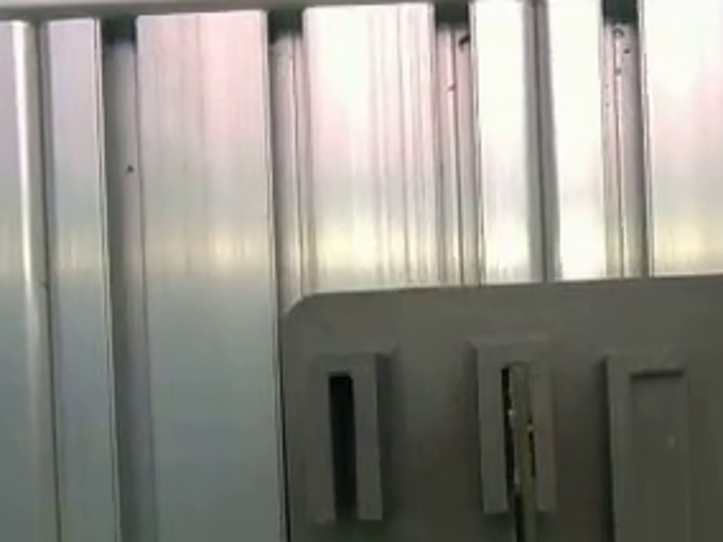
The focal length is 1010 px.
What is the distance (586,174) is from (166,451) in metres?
0.119

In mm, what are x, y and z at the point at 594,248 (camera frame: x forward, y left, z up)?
(237, -55, 5)

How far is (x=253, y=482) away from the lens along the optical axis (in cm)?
23.9

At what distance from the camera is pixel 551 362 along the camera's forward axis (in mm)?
220

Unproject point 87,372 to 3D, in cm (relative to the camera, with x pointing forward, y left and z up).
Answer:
(24.8, 6.5, -2.5)

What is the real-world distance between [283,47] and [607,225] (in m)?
0.089

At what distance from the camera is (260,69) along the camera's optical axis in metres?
0.251

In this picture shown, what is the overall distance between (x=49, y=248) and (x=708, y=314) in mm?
157

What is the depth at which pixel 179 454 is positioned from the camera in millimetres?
243

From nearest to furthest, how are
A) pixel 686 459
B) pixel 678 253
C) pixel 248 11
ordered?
pixel 686 459, pixel 678 253, pixel 248 11

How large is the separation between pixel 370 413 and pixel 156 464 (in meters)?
0.062

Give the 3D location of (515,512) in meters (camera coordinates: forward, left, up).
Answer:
(0.214, -0.033, -0.053)

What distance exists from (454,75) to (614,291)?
0.066 m

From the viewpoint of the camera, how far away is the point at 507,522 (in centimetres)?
22.4

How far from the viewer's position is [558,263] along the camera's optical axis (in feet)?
0.778

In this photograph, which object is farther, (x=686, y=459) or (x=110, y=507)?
(x=110, y=507)

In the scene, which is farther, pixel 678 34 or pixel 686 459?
pixel 678 34

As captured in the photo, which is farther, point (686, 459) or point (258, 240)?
point (258, 240)

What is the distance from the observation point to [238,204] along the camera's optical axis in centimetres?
24.8

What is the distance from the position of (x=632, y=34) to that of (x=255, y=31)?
0.294ft

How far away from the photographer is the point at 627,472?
21.3 cm

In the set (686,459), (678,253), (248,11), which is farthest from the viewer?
(248,11)

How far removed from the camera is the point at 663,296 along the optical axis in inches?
8.89
